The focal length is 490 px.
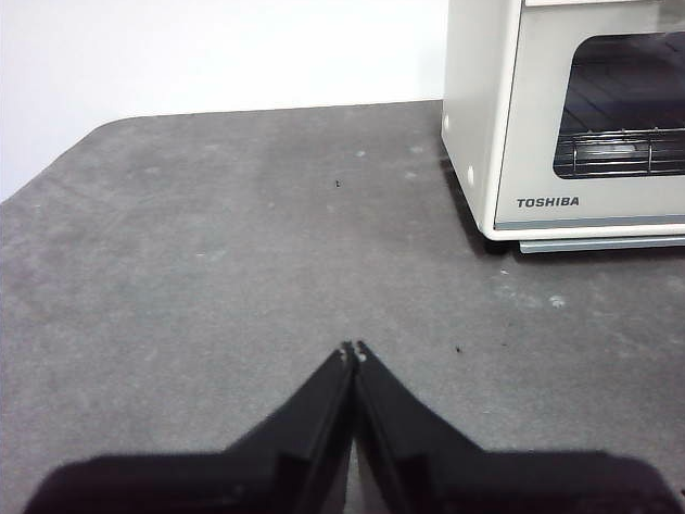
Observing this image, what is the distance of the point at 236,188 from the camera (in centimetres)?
51.4

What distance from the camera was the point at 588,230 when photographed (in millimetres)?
341

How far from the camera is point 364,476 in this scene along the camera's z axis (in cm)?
10.9

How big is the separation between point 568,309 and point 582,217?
67mm

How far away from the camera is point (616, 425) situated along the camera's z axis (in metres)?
0.245

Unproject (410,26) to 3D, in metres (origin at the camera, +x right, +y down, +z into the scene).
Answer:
(0.094, -0.317, 0.680)

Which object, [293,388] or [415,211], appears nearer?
[293,388]

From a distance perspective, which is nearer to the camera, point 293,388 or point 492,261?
point 293,388

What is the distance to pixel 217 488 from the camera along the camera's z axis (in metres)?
0.052

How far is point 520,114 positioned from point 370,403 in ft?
0.845

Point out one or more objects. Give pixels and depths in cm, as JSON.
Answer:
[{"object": "oven", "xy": [561, 117], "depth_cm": 30.1}]

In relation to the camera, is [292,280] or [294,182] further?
[294,182]

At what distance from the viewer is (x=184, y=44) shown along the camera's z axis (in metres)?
0.688

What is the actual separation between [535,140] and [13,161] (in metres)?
0.784

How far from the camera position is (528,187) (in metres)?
0.329

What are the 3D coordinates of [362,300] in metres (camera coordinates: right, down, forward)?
(0.014, 0.030, 0.343)

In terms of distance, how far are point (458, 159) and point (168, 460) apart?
15.68 inches

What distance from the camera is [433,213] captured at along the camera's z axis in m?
0.441
